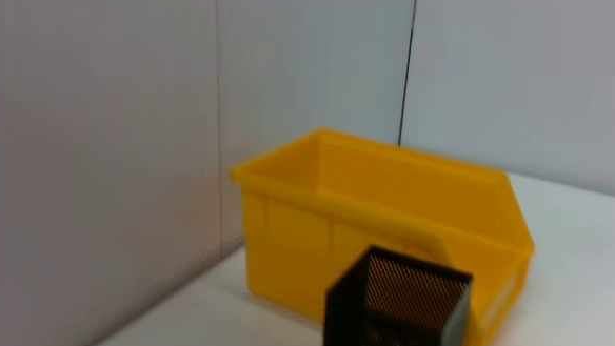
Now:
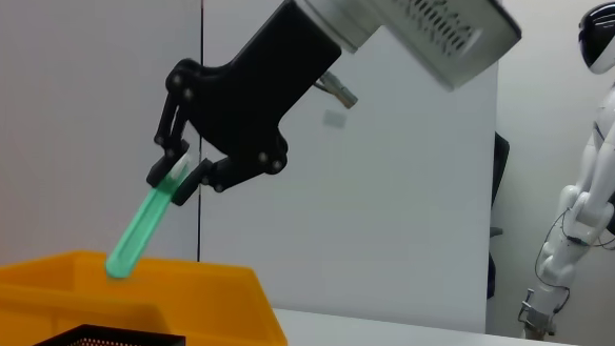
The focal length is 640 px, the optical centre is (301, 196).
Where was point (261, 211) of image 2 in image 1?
[478, 66]
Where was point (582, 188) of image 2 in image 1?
out of view
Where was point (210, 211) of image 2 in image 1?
[420, 61]
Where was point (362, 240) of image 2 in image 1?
[591, 106]
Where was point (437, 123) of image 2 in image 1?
out of view
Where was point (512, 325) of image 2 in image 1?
out of view
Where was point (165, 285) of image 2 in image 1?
[411, 176]
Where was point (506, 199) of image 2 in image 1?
out of view
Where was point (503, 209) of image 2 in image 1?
out of view
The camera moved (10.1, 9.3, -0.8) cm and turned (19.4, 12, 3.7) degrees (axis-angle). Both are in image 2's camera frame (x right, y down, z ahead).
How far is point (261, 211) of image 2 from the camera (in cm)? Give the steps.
Same point in image 1: (478, 66)
Lens distortion: small
Corrected for the turn = (478, 66) rotated by (-19.4, -12, -3.7) degrees = (336, 280)
Shift in x = 336 - 261 = 75 px
Pixels from centre = 336 - 301 = 35 px
Depth = (focal length * move right - pixels from centre * move ahead) / shift = (640 * 10.1 - 35 * (-0.8)) / 75 = (6464 - (-28)) / 75 = 6492 / 75 = 86.6 cm
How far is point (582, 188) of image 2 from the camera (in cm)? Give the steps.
Same point in image 1: out of view, so can't triangulate
Depth by eye: about 192.3 cm
